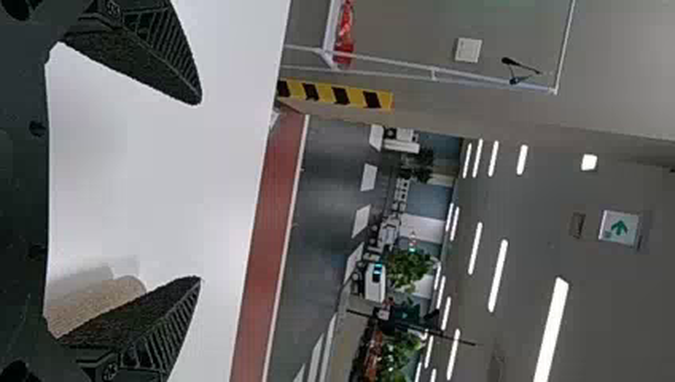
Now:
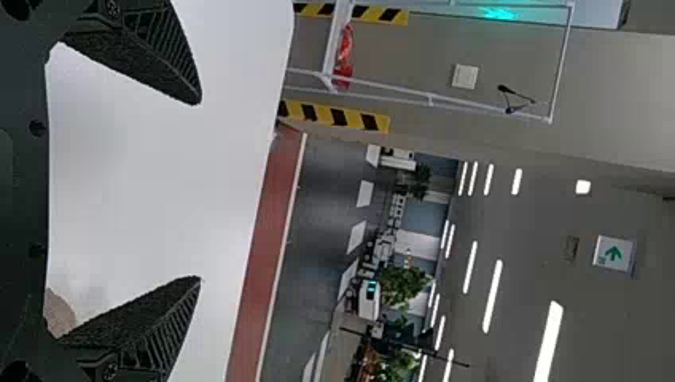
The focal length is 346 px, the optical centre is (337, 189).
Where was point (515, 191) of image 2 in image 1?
[519, 171]
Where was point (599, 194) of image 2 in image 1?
[605, 169]
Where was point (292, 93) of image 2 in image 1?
[292, 72]
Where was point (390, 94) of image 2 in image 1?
[392, 70]
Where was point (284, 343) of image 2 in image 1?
[292, 324]
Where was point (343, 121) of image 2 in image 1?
[345, 100]
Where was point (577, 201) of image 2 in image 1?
[583, 177]
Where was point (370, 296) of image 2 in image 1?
[376, 279]
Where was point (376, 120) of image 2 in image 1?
[379, 97]
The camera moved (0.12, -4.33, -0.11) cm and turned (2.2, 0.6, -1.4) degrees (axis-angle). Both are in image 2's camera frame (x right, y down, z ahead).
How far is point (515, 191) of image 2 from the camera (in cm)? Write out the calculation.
Same point in image 1: (519, 171)
Lens distortion: small
Without the rotation = (519, 171) rotated by (-2.2, -0.6, 1.4) degrees = (514, 189)
Parallax in y = 189 − 191 = -2 px, too small to triangulate
Estimated depth ≈ 586.2 cm
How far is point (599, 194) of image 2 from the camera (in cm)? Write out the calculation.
Same point in image 1: (605, 169)
Lens distortion: small
Without the rotation = (605, 169) rotated by (-2.2, -0.6, 1.4) degrees = (599, 189)
Parallax in y = 189 − 194 = -5 px, too small to triangulate
Estimated depth ≈ 321.0 cm
